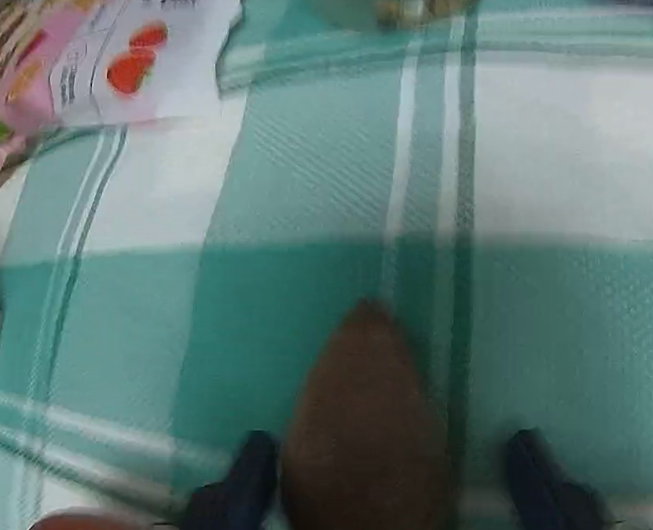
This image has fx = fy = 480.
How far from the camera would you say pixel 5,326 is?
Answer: I'd estimate 8.6 inches.
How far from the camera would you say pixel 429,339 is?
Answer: I'd estimate 5.0 inches.
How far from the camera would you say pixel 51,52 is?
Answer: I'd estimate 9.0 inches.
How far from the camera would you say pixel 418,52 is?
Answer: I'd estimate 6.8 inches.
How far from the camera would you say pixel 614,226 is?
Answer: I'd estimate 4.7 inches.
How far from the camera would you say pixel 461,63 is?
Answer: I'd estimate 6.4 inches.
